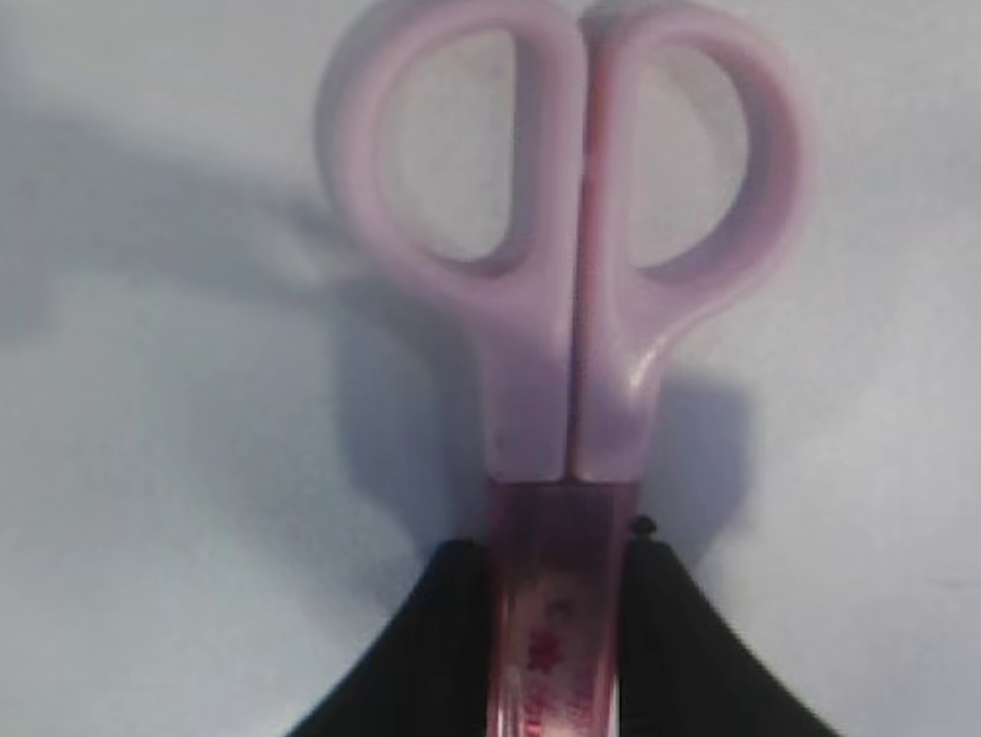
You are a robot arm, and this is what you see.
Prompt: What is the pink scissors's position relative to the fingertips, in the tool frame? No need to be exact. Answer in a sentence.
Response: That's 1 mm to the right, 44 mm up and 2 mm forward.

